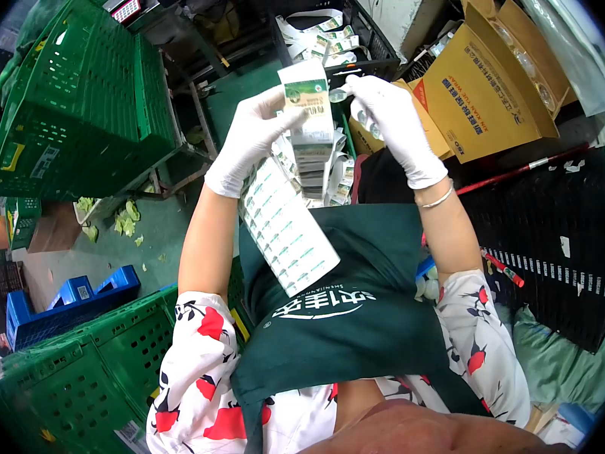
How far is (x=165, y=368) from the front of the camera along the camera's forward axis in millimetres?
197

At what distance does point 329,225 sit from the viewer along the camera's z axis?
0.534 meters

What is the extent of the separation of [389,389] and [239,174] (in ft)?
0.970

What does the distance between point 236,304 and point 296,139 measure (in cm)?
60.3

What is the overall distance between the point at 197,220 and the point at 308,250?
158 mm

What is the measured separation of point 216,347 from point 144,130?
0.611 m

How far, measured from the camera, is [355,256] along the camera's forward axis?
513 mm

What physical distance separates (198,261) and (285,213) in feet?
0.472

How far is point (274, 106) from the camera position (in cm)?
26.4

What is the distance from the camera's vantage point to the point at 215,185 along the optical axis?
274mm

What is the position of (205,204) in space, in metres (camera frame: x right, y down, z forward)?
(-0.129, -0.030, 0.292)

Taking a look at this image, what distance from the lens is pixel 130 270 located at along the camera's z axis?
1.212 metres

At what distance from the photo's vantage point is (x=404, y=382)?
0.173 meters

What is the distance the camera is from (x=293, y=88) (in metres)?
0.250

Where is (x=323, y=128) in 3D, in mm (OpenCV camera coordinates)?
(28, -128, 284)

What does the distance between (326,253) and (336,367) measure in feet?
0.450

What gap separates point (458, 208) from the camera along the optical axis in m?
0.268

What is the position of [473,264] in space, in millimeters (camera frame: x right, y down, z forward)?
(270, 60, 292)
